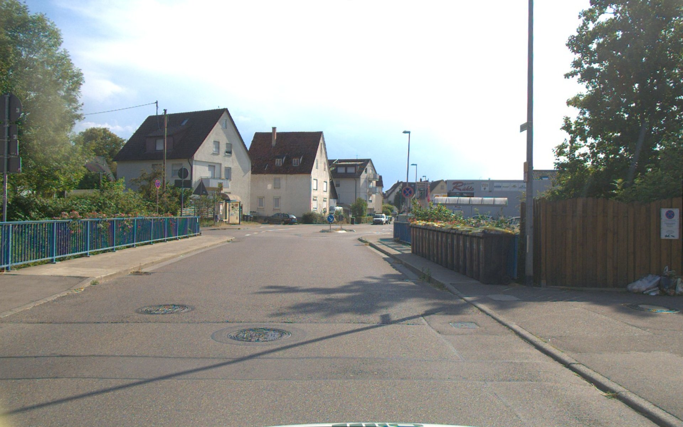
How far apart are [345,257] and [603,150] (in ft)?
44.0

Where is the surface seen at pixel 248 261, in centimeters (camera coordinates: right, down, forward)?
(-292, 143, 1699)

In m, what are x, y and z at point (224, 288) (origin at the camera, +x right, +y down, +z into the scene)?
(-2.40, 1.47, 11.25)

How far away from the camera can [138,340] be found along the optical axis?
6.99m

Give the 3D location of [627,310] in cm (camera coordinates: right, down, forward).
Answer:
(452, 154, 927)

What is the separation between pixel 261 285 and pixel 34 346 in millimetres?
5336

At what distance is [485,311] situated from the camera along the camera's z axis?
30.3 ft

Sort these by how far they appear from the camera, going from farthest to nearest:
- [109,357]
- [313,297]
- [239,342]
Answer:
[313,297], [239,342], [109,357]

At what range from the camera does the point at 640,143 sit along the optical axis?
69.4 feet

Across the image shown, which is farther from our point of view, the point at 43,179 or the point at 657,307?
the point at 43,179

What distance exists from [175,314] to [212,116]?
57960 millimetres

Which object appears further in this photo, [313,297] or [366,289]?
[366,289]

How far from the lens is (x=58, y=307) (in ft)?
30.1

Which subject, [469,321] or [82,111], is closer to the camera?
[469,321]

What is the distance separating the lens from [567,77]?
24.2 meters

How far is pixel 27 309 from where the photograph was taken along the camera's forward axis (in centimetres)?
898

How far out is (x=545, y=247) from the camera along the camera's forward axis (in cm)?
1210

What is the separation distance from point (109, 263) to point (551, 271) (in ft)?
35.5

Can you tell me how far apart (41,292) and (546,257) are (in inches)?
389

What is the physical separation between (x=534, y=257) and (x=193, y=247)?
14051 mm

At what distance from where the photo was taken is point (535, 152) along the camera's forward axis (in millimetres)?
11968

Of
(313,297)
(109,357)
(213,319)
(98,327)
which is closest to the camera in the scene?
(109,357)

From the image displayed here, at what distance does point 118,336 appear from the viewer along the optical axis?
23.8 ft
